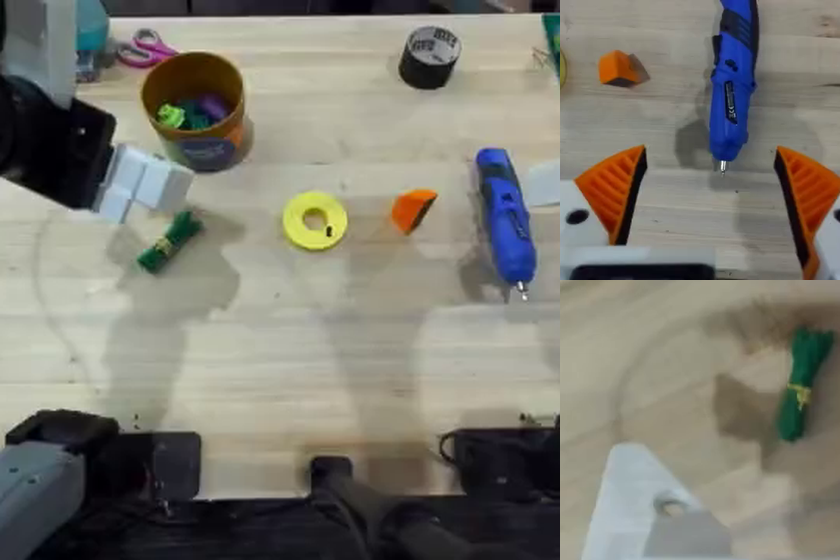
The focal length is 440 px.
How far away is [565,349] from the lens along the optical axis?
1.445 feet

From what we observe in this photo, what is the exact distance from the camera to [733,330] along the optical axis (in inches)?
16.12

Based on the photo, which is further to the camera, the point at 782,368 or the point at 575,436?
the point at 575,436

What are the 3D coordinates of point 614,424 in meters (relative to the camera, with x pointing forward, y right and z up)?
(0.433, -0.083, -0.004)

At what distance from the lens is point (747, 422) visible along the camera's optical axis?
409 millimetres

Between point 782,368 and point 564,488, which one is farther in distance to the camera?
point 564,488

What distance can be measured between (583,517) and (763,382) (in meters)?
0.222

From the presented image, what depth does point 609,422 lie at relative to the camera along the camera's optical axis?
1.423 ft

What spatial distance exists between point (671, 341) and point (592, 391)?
0.305ft

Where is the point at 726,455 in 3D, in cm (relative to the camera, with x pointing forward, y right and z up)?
(41.4, 2.6, -3.3)

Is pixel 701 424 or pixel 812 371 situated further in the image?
pixel 701 424

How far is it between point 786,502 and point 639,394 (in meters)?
0.174

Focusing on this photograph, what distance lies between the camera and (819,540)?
0.400m

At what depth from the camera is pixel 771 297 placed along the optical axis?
0.402 m

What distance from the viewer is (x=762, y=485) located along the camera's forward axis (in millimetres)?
408

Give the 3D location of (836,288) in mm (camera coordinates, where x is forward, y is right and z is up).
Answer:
(390, 126, 120)

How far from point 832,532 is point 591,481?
9.28 inches

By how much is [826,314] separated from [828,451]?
12.7 centimetres

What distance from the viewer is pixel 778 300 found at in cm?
40.1

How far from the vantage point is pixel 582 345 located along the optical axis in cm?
43.7

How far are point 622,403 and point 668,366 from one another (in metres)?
0.058
